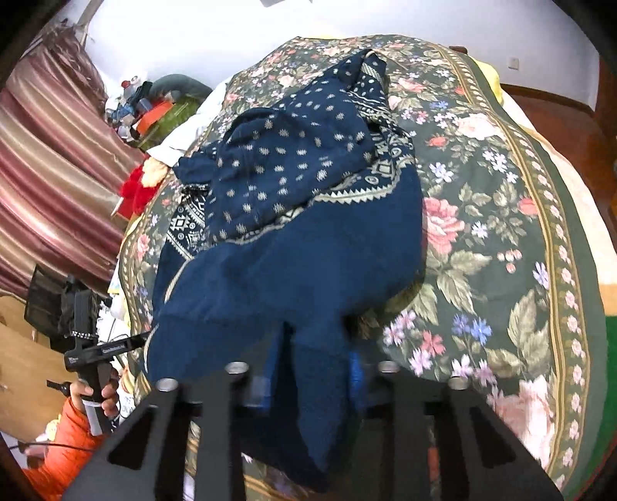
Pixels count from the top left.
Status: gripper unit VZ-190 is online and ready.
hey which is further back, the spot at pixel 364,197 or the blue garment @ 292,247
spot at pixel 364,197
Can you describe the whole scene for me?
A dark blue garment with white patterns lies on a bed covered with a flowered spread. A gripper reaches in from the bottom edge, and a hand with an orange sleeve holds a black device at the lower left. Shiny curtains and a pile of colourful items are in the background near a pale wall.
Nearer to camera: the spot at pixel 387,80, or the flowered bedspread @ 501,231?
flowered bedspread @ 501,231
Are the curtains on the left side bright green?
No, the curtains on the left are a shiny pinkish-brown.
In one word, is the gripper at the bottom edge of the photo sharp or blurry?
Blurry
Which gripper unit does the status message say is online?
Unit VZ-190
